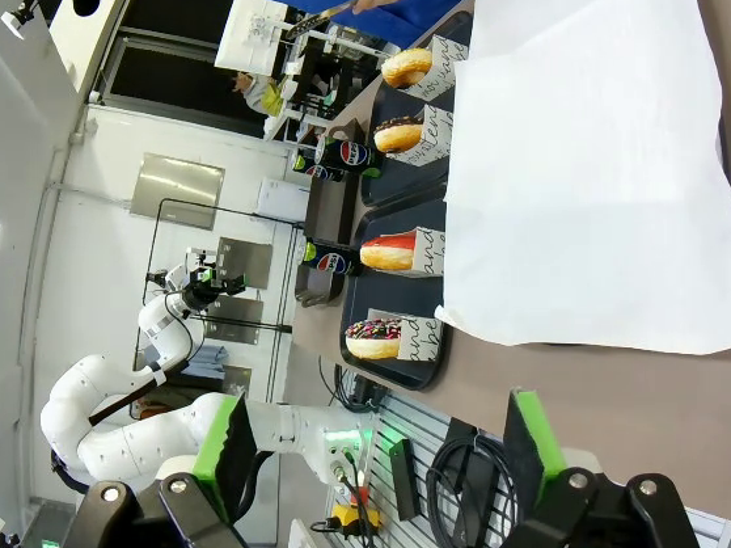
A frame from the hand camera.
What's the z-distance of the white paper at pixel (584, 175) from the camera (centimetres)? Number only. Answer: 33.7
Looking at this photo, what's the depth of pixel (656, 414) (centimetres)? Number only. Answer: 28.0
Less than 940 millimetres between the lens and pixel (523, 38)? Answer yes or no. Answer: Yes
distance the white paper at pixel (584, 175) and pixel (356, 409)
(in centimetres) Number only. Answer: 83.3
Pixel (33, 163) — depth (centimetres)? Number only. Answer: 307.6
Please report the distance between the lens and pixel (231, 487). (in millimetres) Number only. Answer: 115
